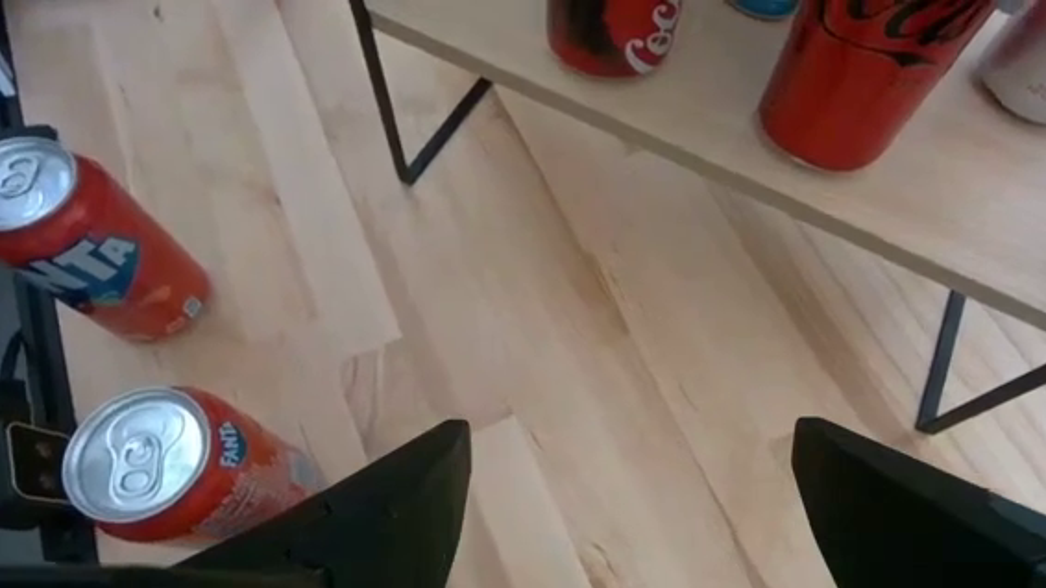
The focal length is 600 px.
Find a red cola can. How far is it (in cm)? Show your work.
Location: (610, 36)
Edges: (549, 38), (673, 38)
Apparent span = 673 - 549 = 124 px
True span ≈ 6.1 cm
Depth = focal length × true span / apparent span = 600 × 6.1 / 124 = 29.5 cm
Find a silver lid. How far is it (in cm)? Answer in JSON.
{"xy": [137, 452], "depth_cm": 23.9}
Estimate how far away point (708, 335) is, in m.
0.41
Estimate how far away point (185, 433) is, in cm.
24.4
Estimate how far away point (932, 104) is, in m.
0.32
